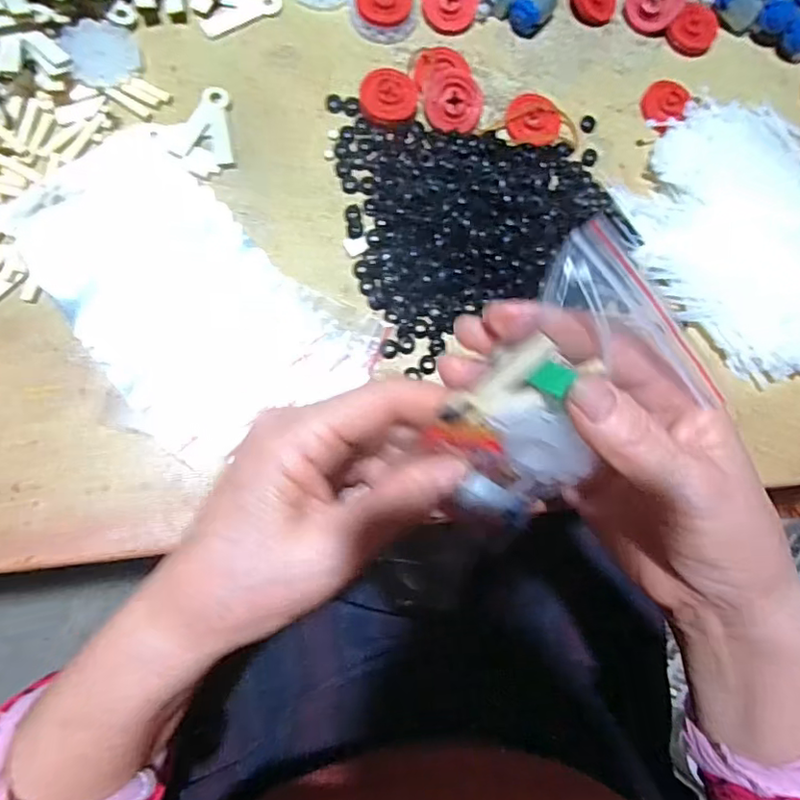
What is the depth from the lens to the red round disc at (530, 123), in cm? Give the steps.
Edge pixels: (504, 120), (564, 120)
Actual size across the view ≈ 3.5 cm
Apparent size = 564 - 504 = 60 px
Focal length ≈ 580 px
Distance = focal length * actual size / apparent size = 580 * 3.5 / 60 = 33.8 cm
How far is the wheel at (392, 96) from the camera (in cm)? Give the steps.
Edge pixels: (358, 96), (419, 96)
Actual size across the view ≈ 3.4 cm
Apparent size = 419 - 358 = 61 px
Distance = focal length * actual size / apparent size = 580 * 3.4 / 61 = 32.3 cm
